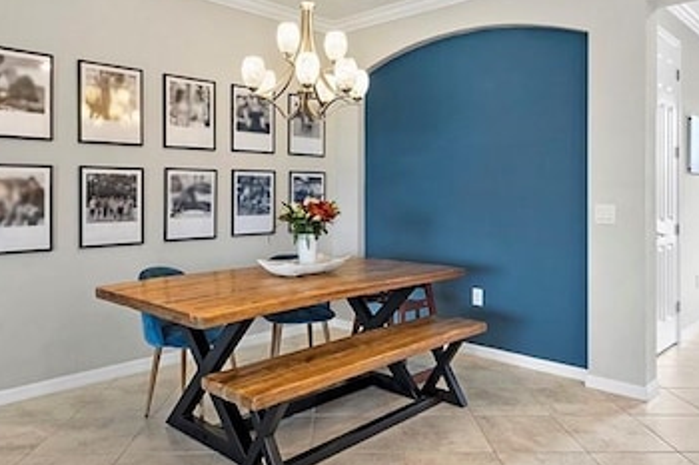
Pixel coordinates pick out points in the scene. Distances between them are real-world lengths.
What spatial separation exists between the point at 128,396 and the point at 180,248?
110 cm

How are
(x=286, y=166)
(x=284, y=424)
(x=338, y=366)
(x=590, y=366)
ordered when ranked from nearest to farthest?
(x=338, y=366) < (x=284, y=424) < (x=590, y=366) < (x=286, y=166)

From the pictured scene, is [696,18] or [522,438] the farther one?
[696,18]

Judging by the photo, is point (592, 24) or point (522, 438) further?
point (592, 24)

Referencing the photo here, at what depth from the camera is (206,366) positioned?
267 centimetres

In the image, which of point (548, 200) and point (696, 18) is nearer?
point (548, 200)

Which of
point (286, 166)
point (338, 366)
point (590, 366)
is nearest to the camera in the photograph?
point (338, 366)

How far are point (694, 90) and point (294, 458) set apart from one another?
4.74 metres

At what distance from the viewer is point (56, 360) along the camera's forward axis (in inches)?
137

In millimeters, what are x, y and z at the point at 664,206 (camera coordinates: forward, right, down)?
(4367, 2423, -208)

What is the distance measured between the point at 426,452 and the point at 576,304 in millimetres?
1686

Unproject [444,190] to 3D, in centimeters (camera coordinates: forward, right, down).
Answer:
(451, 76, -34)

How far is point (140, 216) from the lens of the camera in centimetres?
382

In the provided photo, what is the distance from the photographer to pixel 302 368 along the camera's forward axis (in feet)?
8.33

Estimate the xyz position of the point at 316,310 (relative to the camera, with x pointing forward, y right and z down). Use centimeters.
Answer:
(394, -23, 53)

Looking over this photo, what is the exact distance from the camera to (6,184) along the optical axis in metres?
3.22

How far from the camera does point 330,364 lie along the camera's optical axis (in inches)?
102

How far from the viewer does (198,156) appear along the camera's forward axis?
4.13m

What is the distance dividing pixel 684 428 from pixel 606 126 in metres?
1.77

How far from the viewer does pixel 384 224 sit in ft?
16.3

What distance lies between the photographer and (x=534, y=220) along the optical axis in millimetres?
4028

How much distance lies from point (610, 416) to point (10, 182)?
3665 millimetres

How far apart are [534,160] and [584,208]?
49cm
